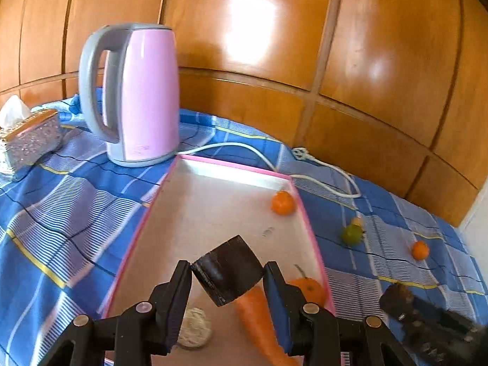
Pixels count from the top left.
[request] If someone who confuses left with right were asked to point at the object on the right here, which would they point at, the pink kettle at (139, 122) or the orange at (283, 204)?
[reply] The pink kettle.
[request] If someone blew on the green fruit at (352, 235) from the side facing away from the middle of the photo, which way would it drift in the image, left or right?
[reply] Left.
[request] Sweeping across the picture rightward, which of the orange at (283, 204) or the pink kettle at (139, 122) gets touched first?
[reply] The pink kettle.
